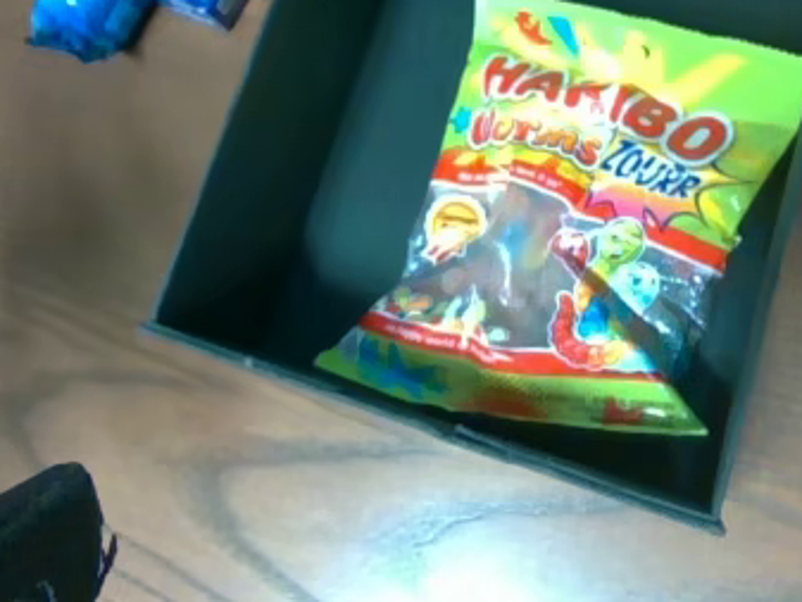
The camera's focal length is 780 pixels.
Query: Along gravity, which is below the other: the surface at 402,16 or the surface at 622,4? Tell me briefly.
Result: The surface at 402,16 is lower.
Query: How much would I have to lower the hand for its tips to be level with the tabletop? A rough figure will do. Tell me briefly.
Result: I'd estimate 210 millimeters.
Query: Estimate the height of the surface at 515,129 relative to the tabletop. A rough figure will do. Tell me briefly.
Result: It's 24 millimeters up.
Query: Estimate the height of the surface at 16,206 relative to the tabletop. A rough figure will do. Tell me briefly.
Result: It's 0 millimeters up.
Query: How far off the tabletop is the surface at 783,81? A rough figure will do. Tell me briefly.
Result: It's 43 millimeters up.
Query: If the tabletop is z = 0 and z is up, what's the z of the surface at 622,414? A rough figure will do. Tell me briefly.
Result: It's 37 millimeters up.
